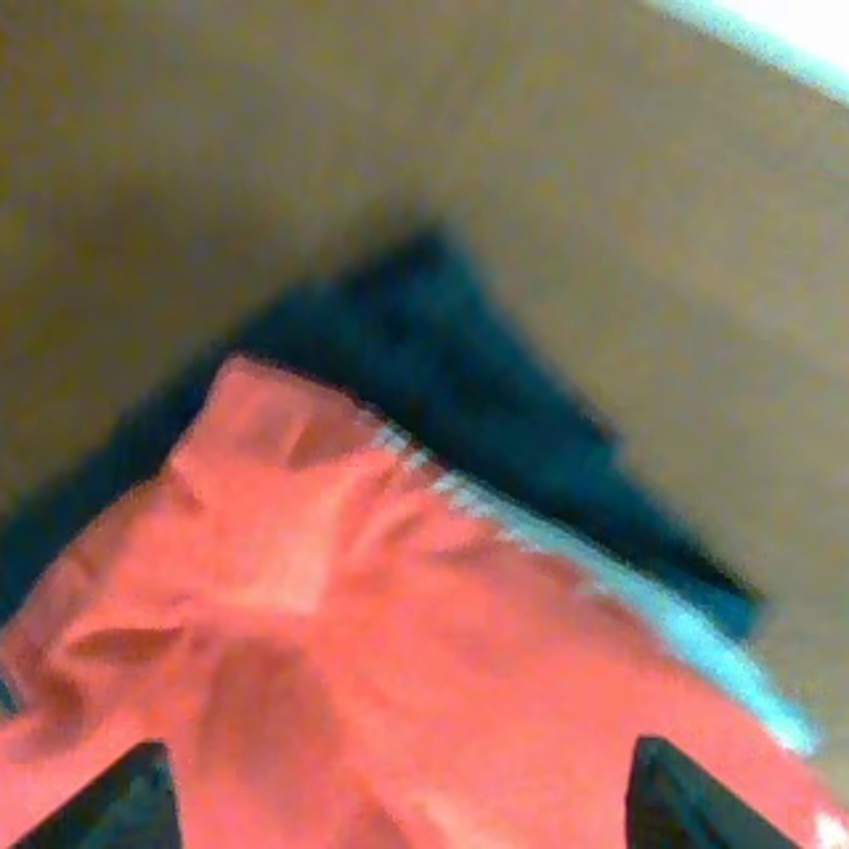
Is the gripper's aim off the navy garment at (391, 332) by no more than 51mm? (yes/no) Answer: yes
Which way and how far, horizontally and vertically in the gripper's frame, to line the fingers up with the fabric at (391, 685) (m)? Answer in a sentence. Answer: The sideways and vertical offset from the gripper's axis to the fabric at (391, 685) is 0.004m left and 0.086m down.
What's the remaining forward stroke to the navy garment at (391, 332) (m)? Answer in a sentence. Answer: Looking down the gripper's axis, the fingertips are behind the navy garment at (391, 332) by 0.290m.
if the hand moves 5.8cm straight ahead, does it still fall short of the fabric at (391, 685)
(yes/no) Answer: yes
